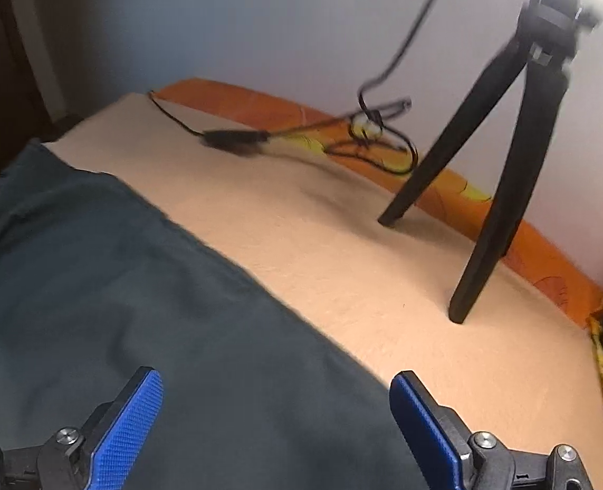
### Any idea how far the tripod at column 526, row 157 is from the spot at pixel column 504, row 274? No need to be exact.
132 mm.

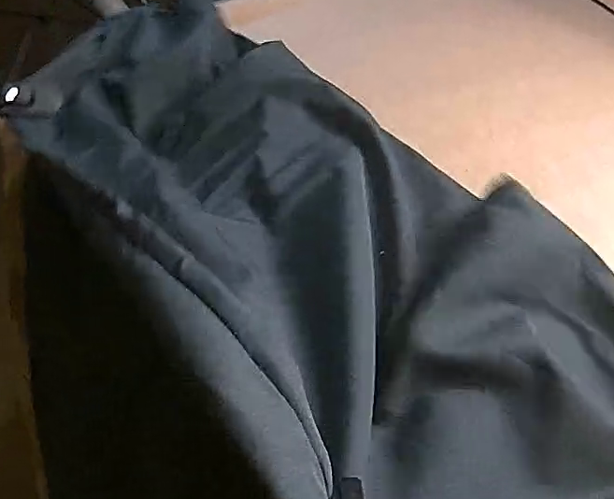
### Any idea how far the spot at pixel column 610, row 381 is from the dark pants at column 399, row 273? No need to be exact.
86 mm.

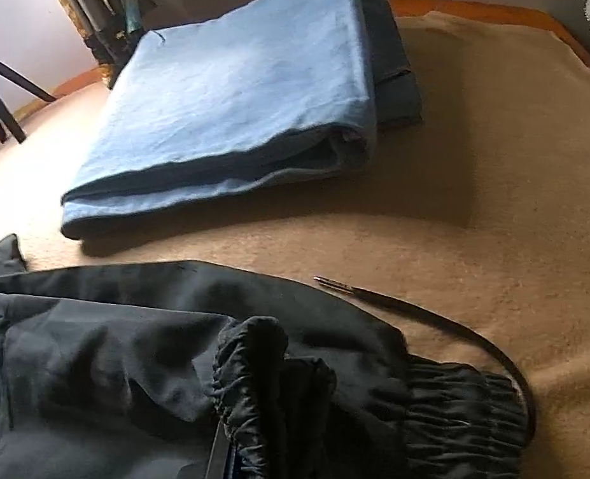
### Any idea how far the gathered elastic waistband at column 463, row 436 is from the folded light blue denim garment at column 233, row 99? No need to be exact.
244 mm.

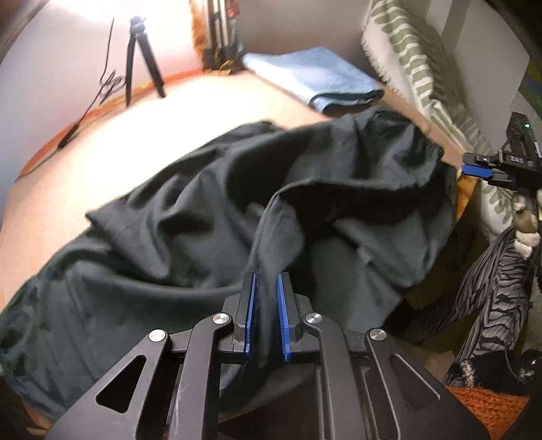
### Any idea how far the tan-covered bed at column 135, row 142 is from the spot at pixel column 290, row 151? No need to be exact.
224 mm.

